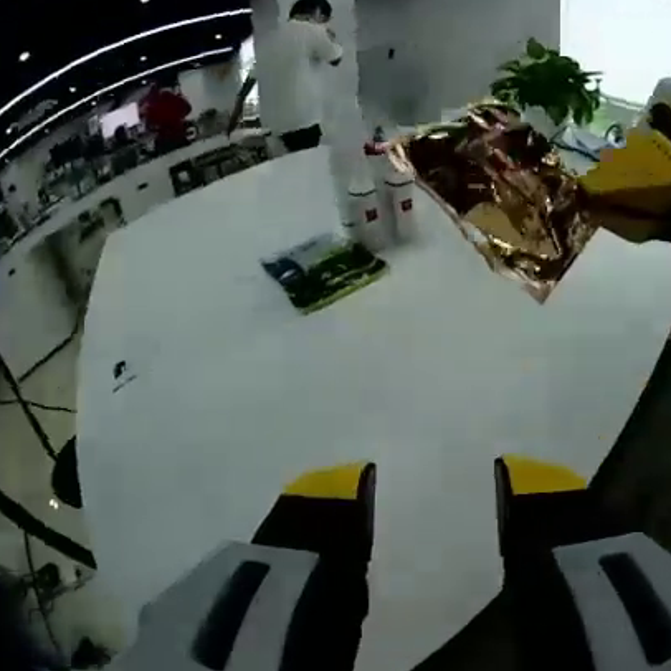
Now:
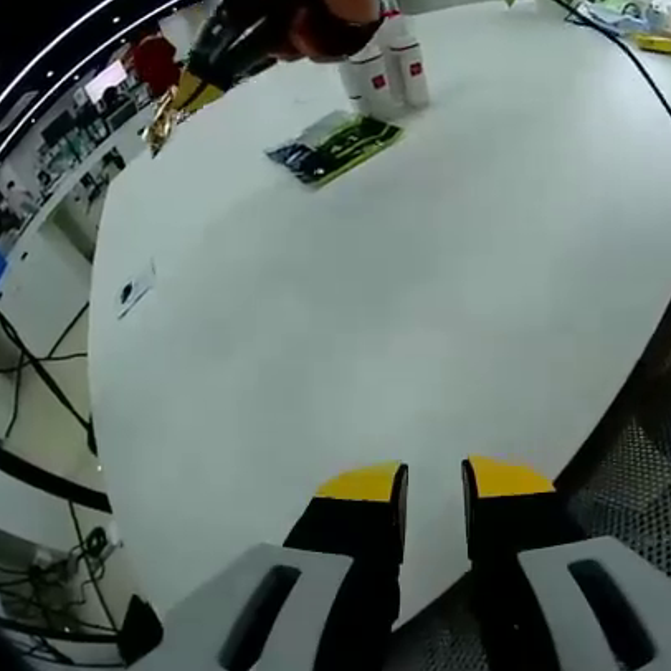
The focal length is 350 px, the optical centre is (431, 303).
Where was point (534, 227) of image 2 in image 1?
[499, 379]
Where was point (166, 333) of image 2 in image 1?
[154, 422]
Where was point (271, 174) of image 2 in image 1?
[265, 287]
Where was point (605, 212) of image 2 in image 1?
[565, 364]
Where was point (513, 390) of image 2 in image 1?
[467, 525]
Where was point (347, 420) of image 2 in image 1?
hidden
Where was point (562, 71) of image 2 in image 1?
hidden
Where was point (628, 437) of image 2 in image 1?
hidden
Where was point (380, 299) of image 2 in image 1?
[357, 436]
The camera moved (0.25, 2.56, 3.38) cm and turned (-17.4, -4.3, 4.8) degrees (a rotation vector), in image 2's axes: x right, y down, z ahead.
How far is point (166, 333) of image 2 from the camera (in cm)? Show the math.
In image 1: (154, 422)
Lens distortion: too large to triangulate
Estimated depth ≈ 23.3 cm
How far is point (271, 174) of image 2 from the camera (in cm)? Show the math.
In image 1: (265, 287)
Lens distortion: too large to triangulate
Estimated depth ≈ 34.5 cm
